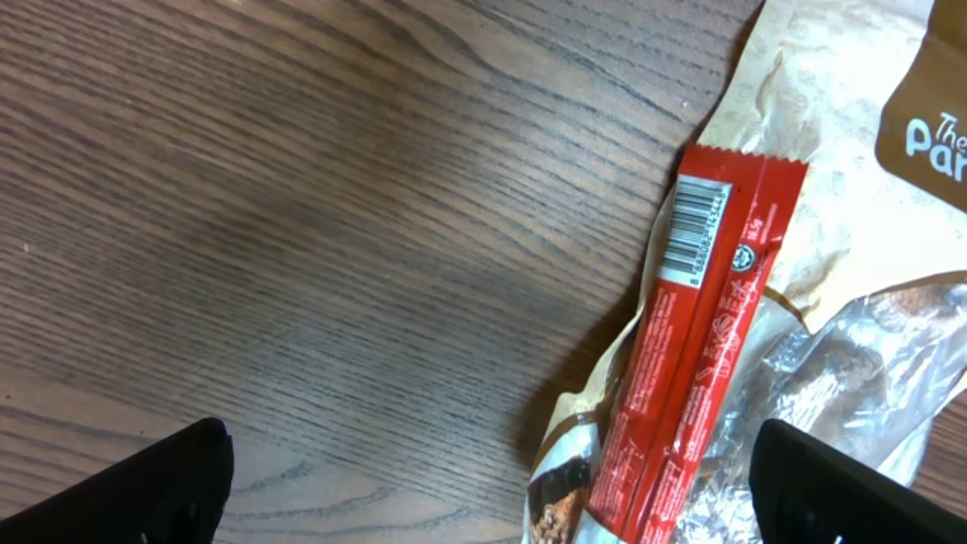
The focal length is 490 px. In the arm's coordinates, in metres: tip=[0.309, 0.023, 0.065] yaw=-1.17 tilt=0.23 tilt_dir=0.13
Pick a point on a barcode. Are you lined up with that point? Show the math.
Barcode: pixel (700, 194)
Spot straight below the gripper: (468, 320)
Error right in the image ≈ 0.069 m
Error up in the image ≈ 0.045 m
Image right, in the arm's axes = (cos(yaw), sin(yaw)) = (cos(-1.17), sin(-1.17)) = (0.390, -0.921)
Image up, in the arm's axes = (-sin(yaw), cos(yaw)) = (0.921, 0.390)
Move = error right × image right + error up × image up = 0.069 × (0.390, -0.921) + 0.045 × (0.921, 0.390) = (0.068, -0.046) m
Goal = tip + move = (0.309, 0.023) + (0.068, -0.046) = (0.377, -0.023) m
Distance to move = √(0.068² + (-0.046)²) = 0.082 m
Lined up (within 0.02 m)? 0.082 ≥ 0.02, so no
